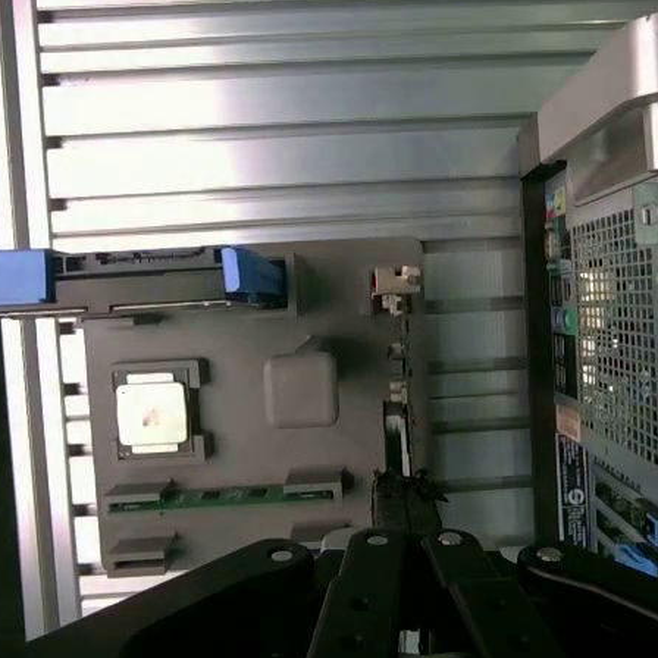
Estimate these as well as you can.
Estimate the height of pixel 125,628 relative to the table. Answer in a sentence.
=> Its height is 11.8 inches.
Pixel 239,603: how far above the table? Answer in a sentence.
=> Its height is 11.3 inches.
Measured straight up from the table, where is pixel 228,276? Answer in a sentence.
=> It's 6.5 inches up.
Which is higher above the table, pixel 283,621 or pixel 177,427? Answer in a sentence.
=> Pixel 283,621 is higher.
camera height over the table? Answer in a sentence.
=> The camera is at 14.9 inches.
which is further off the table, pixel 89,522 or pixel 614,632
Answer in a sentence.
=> Pixel 614,632 is higher.
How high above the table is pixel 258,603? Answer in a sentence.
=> Its height is 11.3 inches.
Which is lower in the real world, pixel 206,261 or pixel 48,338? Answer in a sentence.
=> Pixel 48,338 is lower.
